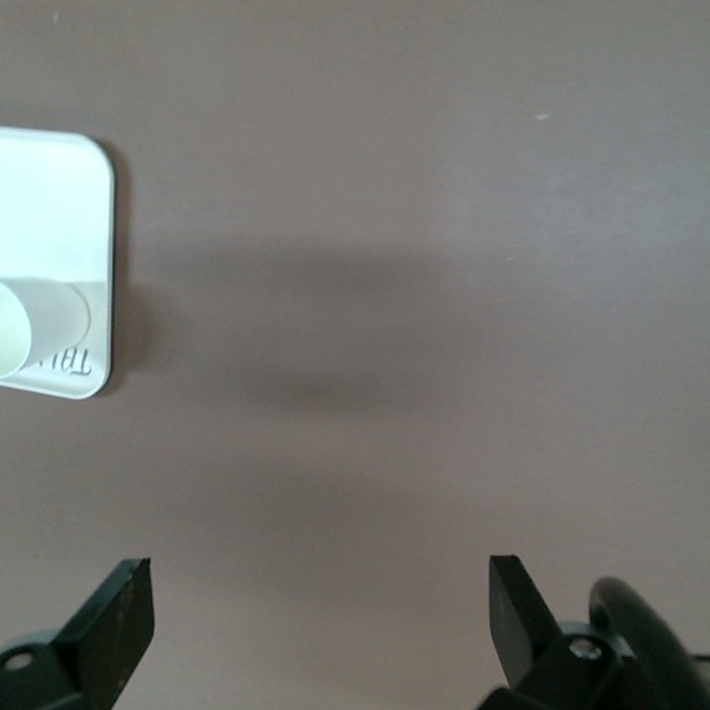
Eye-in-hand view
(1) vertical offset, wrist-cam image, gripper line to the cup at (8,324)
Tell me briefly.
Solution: Around 53 mm up, I think.
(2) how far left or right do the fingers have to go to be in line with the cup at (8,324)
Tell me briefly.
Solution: Just about 254 mm left.
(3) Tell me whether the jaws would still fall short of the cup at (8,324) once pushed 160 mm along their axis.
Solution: Yes.
